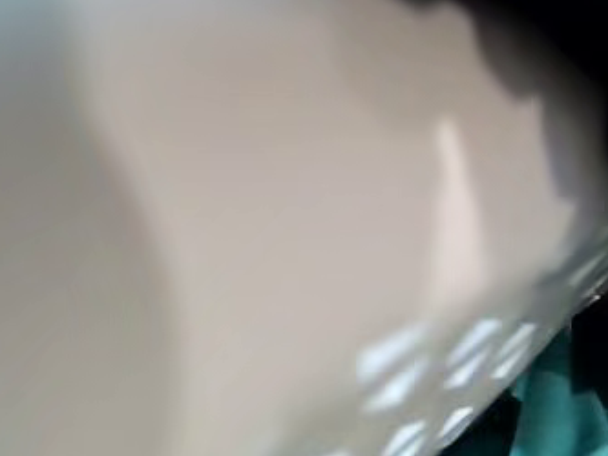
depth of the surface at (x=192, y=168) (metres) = 0.05
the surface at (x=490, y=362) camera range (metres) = 0.08
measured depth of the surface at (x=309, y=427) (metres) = 0.06
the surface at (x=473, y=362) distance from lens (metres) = 0.07
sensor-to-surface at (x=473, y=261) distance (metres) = 0.06
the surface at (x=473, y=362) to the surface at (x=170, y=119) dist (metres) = 0.05
